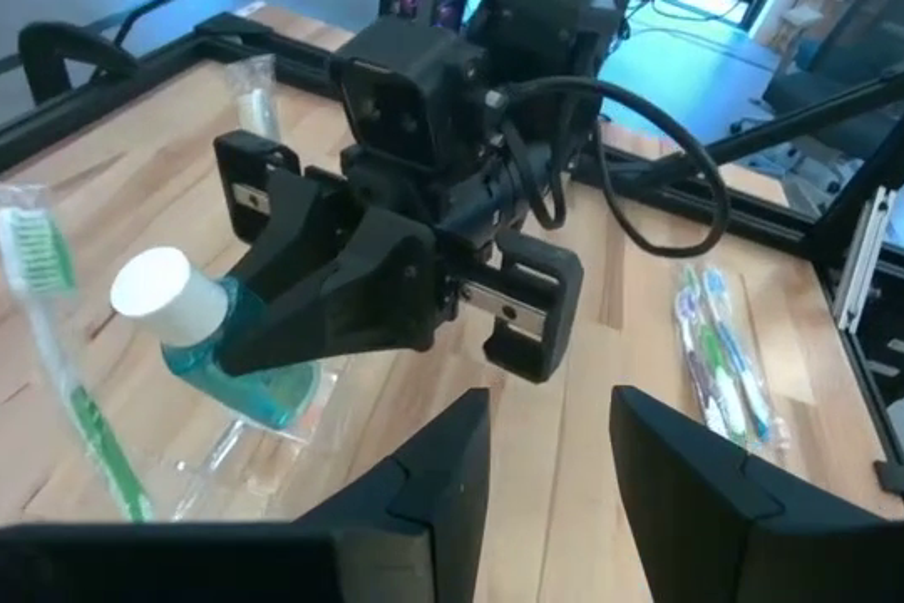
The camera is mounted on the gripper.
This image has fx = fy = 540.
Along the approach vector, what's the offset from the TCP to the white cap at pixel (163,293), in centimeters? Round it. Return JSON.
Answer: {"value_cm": 4}
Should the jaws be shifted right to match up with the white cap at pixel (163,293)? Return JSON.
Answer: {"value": false}
